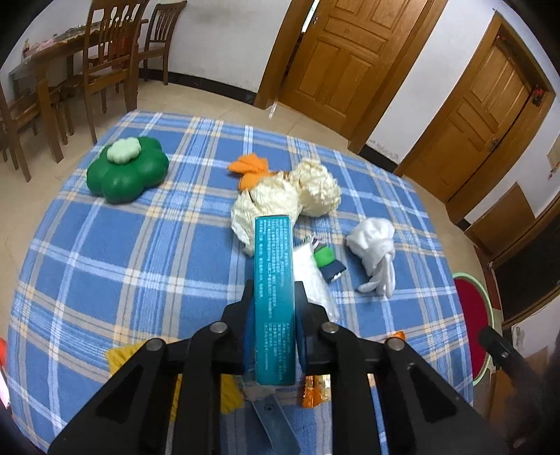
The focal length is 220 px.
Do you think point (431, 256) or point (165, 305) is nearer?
point (165, 305)

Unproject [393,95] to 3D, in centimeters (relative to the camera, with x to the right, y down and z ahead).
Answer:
(85.1, -100.5, 118.5)

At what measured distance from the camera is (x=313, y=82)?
1.569 meters

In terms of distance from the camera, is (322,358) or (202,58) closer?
(322,358)

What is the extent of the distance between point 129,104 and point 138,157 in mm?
1437

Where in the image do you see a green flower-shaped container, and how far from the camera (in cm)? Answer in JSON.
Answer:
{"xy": [128, 169], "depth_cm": 16.4}

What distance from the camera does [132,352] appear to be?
0.346 ft

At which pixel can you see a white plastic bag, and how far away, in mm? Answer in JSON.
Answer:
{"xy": [315, 280], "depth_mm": 159}

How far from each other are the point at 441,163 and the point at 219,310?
229.4cm

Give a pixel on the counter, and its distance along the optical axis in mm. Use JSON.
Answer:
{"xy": [140, 252], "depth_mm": 153}

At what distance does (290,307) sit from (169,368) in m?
0.061

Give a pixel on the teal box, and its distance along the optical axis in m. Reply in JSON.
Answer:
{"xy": [273, 298], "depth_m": 0.100}

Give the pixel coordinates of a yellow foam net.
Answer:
[121, 355]

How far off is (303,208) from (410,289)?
0.165 m

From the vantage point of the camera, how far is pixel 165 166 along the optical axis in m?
0.193

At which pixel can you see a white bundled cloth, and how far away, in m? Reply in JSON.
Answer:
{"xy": [376, 250], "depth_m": 0.185}

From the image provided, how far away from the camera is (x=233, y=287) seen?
0.164m

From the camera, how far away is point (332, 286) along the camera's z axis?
0.192 meters

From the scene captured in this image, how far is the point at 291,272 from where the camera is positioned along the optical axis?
0.347ft

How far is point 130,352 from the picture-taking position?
4.13 inches

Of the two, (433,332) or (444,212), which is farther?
(444,212)

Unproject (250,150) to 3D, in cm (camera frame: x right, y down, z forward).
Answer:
(-3.6, -10.8, 27.4)

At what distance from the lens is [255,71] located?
4.578ft
